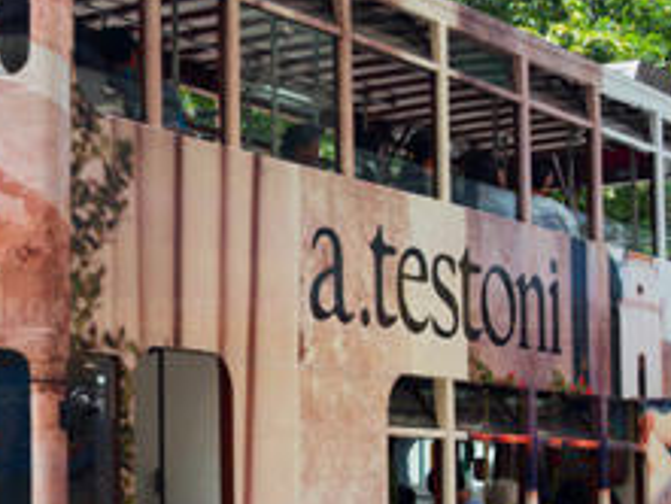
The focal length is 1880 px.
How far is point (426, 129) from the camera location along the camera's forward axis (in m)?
9.90

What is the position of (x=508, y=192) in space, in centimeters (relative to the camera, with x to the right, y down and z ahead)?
(96, -33, 1062)

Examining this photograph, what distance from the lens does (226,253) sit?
8.28 metres

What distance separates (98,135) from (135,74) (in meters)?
0.46

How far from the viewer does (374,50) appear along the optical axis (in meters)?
9.57

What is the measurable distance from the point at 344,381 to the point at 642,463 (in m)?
3.30

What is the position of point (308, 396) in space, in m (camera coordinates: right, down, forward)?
(-0.13, 0.66, 8.63)

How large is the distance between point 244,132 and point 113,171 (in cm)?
102

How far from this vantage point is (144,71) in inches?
315

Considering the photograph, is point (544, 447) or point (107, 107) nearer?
point (107, 107)

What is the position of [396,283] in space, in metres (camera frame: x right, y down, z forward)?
(0.30, 0.16, 9.40)

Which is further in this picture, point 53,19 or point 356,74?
point 356,74

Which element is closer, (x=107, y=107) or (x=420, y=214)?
(x=107, y=107)

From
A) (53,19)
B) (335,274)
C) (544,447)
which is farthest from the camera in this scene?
(544,447)

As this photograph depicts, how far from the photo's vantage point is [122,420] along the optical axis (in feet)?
24.8

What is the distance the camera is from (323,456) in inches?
341

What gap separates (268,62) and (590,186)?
3160 mm

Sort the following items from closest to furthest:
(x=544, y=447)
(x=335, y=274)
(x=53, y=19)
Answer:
(x=53, y=19)
(x=335, y=274)
(x=544, y=447)

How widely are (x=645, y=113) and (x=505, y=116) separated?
5.88 feet

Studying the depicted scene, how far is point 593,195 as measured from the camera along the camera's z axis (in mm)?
11389

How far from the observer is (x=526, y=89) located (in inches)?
421

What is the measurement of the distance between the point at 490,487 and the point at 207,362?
2445 millimetres

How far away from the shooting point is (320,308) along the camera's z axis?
8.79 metres
